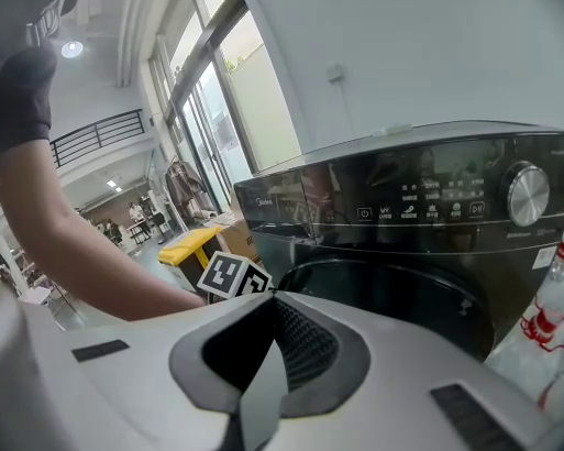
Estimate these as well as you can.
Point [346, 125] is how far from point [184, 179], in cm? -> 307.1 centimeters
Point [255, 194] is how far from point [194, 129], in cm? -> 313.0 centimeters
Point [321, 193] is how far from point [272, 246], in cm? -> 20.3 centimeters
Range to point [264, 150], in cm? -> 176.4 centimeters
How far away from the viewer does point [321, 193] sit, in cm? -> 24.1 centimeters
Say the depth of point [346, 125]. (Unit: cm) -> 84.0 centimeters
